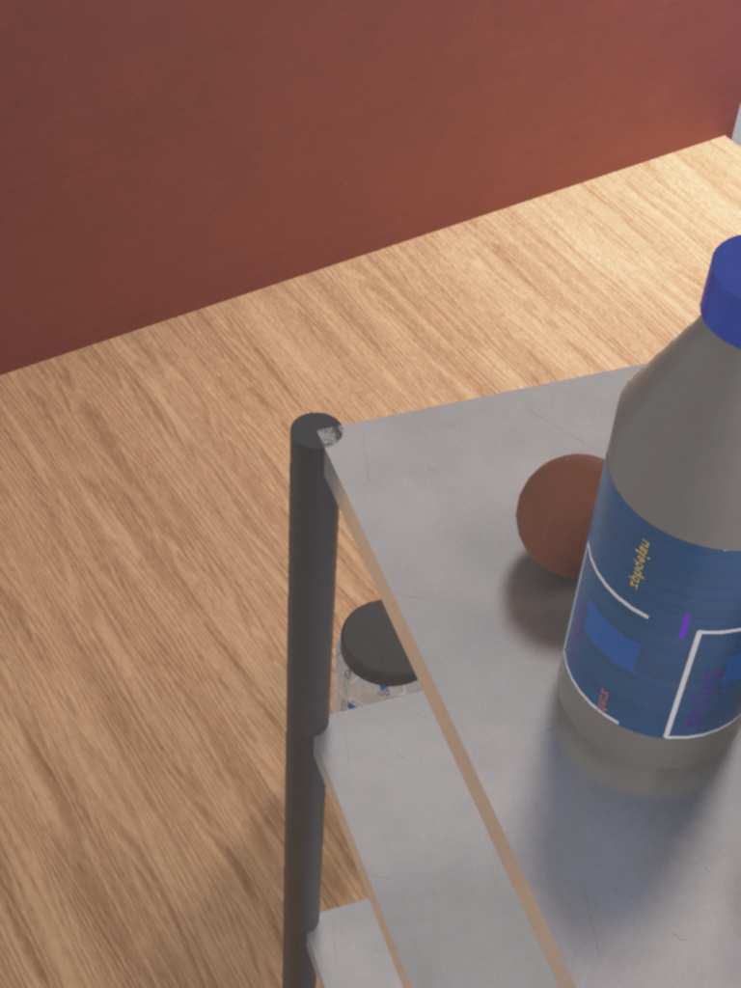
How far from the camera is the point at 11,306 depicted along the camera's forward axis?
4.273 ft

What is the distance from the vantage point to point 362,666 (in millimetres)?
1002

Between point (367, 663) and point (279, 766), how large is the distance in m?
0.124

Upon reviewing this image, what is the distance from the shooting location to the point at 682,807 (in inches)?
17.14

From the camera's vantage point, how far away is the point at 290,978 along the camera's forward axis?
0.817 metres

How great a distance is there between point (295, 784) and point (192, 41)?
0.745 m

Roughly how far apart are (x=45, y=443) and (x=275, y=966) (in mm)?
517

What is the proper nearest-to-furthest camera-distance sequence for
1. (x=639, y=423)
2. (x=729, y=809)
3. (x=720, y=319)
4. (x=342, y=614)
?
(x=720, y=319)
(x=639, y=423)
(x=729, y=809)
(x=342, y=614)

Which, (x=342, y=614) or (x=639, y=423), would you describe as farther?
(x=342, y=614)

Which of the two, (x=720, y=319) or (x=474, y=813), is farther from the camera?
(x=474, y=813)

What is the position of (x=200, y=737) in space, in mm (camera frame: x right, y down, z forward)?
(-122, 175, 1087)

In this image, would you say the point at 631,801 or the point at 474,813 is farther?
the point at 474,813

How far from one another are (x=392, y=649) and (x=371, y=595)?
0.586 ft

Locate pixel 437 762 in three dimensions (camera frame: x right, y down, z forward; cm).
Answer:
(2.9, 11.5, 65.0)

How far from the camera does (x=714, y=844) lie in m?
0.427

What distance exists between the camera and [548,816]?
431 millimetres

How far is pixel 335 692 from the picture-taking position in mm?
1052

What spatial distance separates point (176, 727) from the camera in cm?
109.2

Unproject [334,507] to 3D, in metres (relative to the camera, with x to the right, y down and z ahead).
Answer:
(-0.013, 0.005, 0.558)

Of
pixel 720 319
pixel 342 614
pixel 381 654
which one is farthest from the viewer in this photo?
pixel 342 614

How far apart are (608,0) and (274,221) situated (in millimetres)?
387

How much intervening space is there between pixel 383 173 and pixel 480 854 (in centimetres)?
93.3

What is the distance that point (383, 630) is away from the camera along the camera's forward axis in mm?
1022
